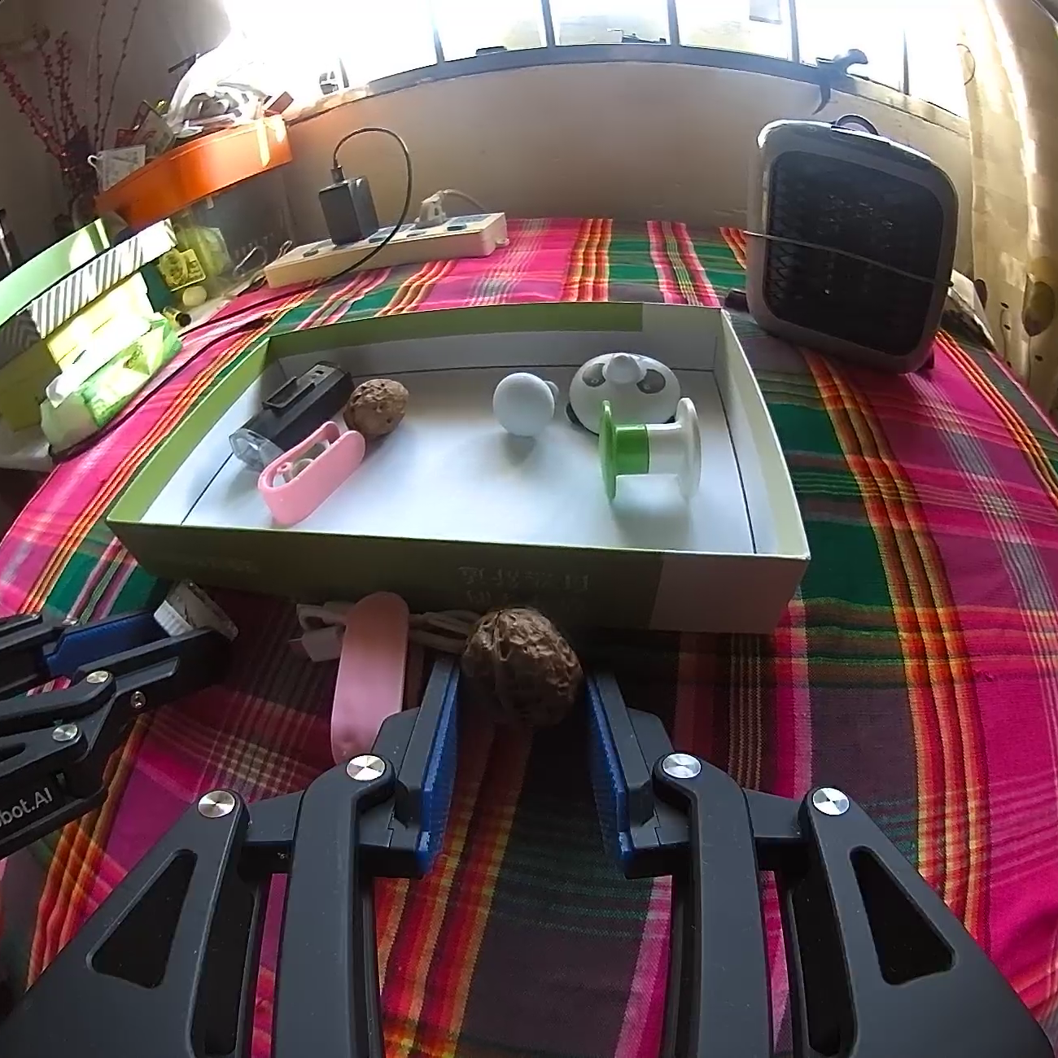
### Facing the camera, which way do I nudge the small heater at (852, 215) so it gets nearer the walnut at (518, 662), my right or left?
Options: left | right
right

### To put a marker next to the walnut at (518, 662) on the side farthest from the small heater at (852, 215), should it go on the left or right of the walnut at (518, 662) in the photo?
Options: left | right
left

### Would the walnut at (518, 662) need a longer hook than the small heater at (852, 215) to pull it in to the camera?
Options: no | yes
no

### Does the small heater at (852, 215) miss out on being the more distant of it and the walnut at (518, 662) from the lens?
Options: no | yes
no

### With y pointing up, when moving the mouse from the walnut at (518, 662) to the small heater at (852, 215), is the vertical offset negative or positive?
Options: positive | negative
positive

